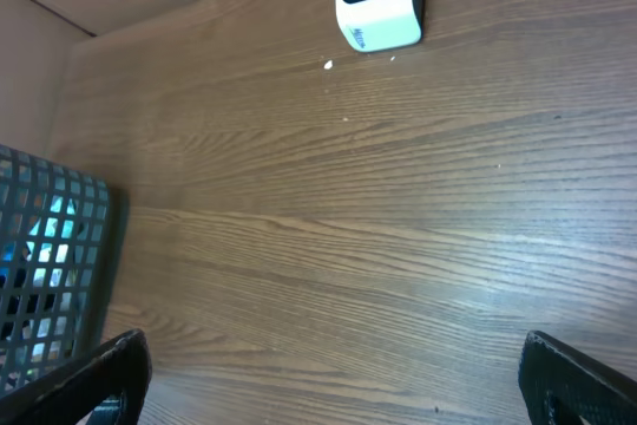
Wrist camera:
The approach depth from the fingertips to the white scanner is about 39.6 centimeters.
The in-plane displacement between the gripper axis and the white scanner amounts to 4.8 centimeters right and 8.5 centimeters up.
